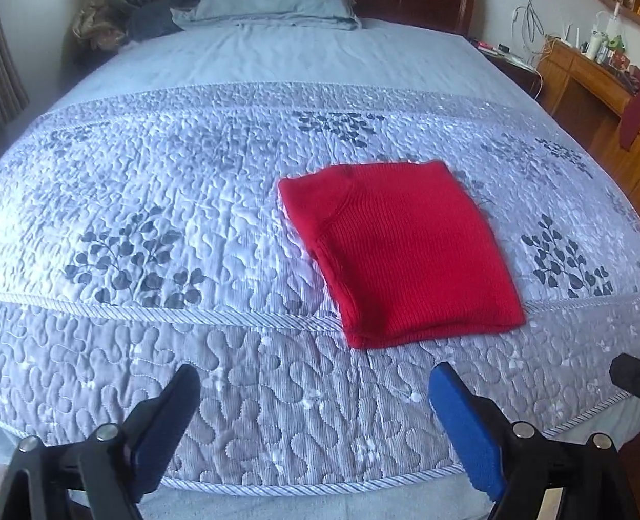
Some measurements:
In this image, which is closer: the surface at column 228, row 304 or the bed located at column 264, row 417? The bed located at column 264, row 417
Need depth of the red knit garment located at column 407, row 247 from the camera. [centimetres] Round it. About 33cm
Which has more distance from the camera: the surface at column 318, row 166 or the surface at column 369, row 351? The surface at column 318, row 166
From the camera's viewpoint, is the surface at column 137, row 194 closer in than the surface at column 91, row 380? No
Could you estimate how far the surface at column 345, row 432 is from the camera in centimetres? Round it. About 24cm
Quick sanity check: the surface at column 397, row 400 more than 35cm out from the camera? No
